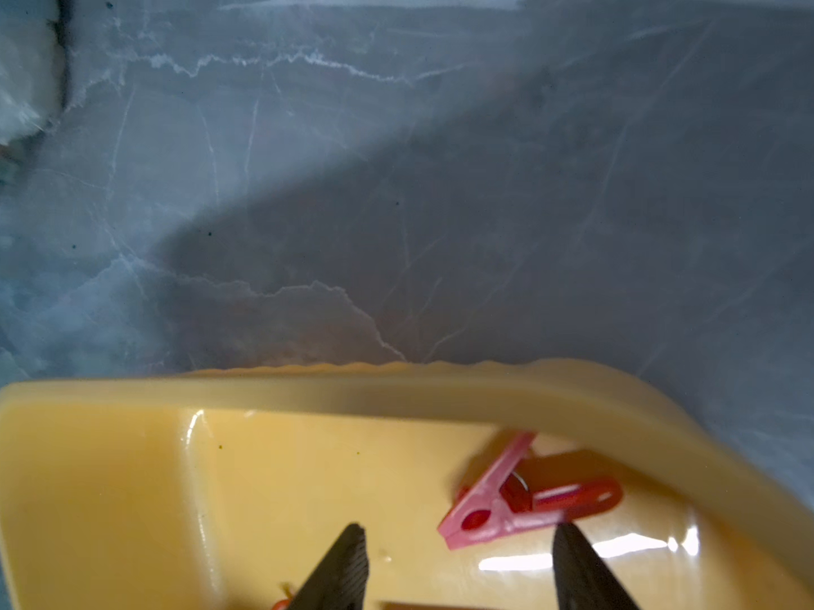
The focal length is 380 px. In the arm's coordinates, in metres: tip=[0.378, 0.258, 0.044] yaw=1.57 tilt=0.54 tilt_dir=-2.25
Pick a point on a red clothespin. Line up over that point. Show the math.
Red clothespin: at (498, 509)
Spot straight below the gripper: (482, 497)
Offset right in the image ≈ 0.005 m
Offset up in the image ≈ -0.003 m
Image right, in the arm's axes = (cos(yaw), sin(yaw)) = (cos(1.57), sin(1.57)) = (0.001, 1.000)
Image up, in the arm's axes = (-sin(yaw), cos(yaw)) = (-1.000, 0.001)
Move = offset right × image right + offset up × image up = 0.005 × (0.001, 1.000) + (-0.003) × (-1.000, 0.001) = (0.003, 0.005) m
Target = tip + move = (0.378, 0.258) + (0.003, 0.005) = (0.381, 0.263) m
Distance to move = √(0.003² + 0.005²) = 0.006 m
Already lined up (within 0.02 m)? 0.006 < 0.02, so yes
